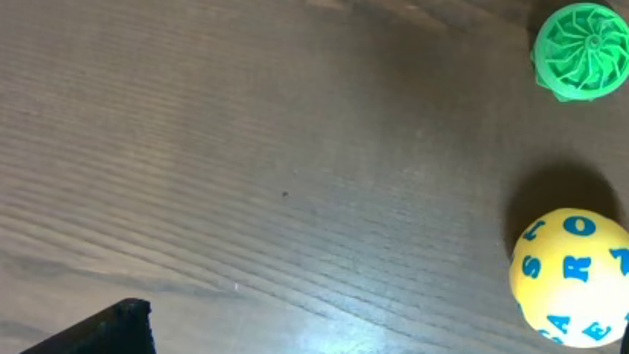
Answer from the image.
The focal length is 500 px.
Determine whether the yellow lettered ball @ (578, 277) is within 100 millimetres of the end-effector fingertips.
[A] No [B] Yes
[A] No
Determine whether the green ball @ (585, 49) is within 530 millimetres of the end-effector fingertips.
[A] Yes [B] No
[A] Yes
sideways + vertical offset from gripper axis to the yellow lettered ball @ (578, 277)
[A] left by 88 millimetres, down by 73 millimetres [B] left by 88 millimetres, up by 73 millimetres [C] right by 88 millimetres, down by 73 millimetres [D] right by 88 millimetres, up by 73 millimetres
[C] right by 88 millimetres, down by 73 millimetres
